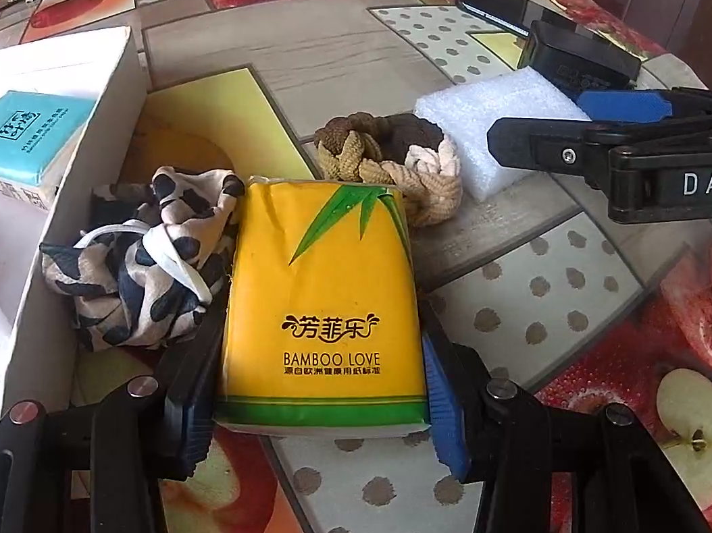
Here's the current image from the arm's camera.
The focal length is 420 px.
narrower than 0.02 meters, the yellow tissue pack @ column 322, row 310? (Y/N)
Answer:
N
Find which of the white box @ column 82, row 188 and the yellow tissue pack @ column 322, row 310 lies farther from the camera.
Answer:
white box
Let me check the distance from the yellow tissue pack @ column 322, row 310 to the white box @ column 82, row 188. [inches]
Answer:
3.4
